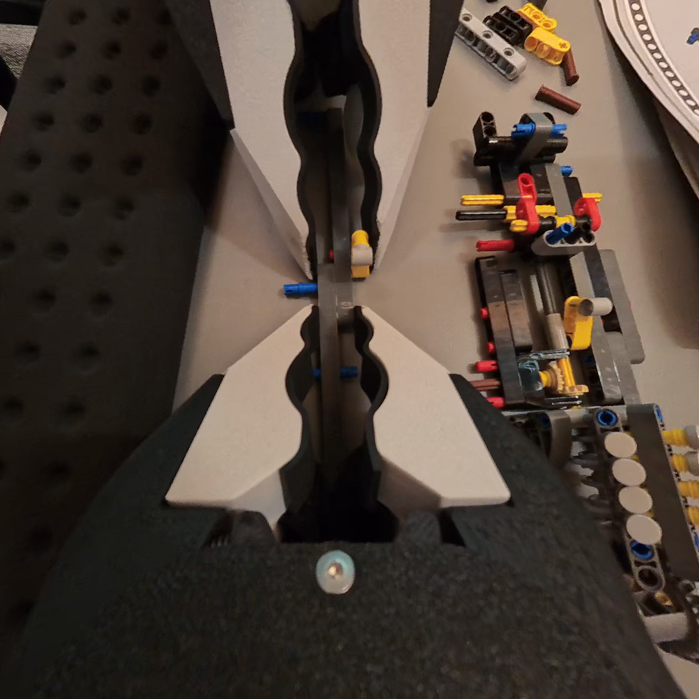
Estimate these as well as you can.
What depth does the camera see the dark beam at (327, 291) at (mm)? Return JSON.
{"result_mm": 151}

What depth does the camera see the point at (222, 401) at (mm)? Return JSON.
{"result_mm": 85}

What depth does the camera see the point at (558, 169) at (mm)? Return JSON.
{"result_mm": 164}

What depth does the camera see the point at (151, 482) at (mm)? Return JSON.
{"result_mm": 66}

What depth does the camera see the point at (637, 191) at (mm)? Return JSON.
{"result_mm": 172}

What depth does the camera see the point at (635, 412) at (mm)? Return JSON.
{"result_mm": 120}

